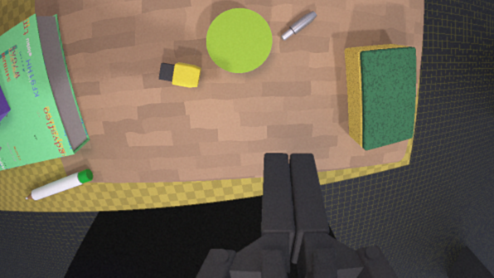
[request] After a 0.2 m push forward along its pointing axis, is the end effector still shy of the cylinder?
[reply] Nope
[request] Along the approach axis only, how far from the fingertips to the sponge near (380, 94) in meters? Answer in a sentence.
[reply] It's 0.087 m.
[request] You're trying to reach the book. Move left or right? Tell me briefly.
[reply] My answer: left.
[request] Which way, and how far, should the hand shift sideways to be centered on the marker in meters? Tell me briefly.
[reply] 0.227 m left, approximately.
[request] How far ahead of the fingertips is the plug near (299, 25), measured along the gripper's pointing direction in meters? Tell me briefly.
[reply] Something like 0.112 m.
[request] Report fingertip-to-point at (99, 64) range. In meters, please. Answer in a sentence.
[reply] It measures 0.182 m.
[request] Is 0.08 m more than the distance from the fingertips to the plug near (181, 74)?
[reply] Nope
